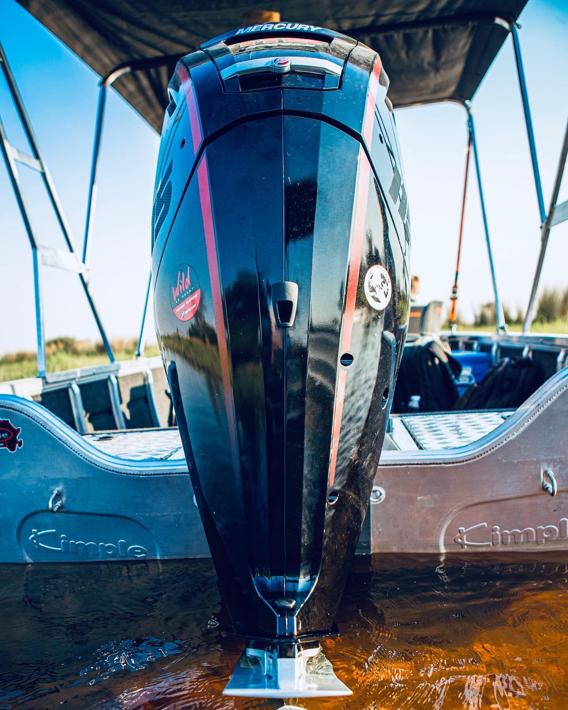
What margin of depth does the blue cooler box at pixel column 471, row 368 have over the black outboard motor at pixel column 282, row 320?
A: 14.97 m B: 7.92 m C: 4.19 m D: 2.22 m
D
In this picture, how far from the camera is point column 491, row 515?
A: 0.78 m B: 0.44 m C: 1.38 m
C
distance from camera to point column 454, row 600?
A: 1.31 m B: 2.78 m
A
Nearer to camera: point column 311, row 178, or point column 442, row 473?
A: point column 442, row 473 B: point column 311, row 178
B
